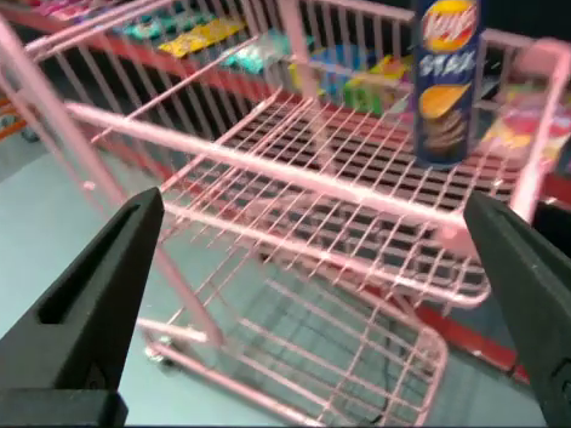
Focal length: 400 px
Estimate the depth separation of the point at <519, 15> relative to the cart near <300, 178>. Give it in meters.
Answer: 0.450
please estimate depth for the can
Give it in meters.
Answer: 0.390
